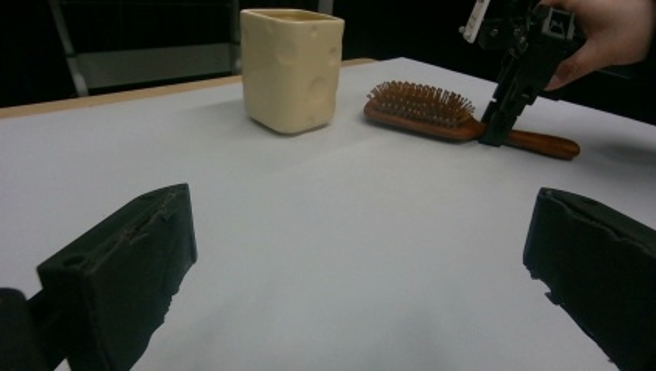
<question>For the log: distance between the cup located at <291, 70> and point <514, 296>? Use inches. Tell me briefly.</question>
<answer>Straight-line distance, the cup located at <291, 70> to point <514, 296>: 10.0 inches.</answer>
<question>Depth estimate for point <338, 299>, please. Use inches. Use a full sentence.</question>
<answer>The range from the camera to point <338, 299> is 7.3 inches.</answer>
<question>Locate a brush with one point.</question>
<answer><421, 108></answer>
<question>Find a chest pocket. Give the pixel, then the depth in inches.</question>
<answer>There isn't a chest pocket in this view.</answer>
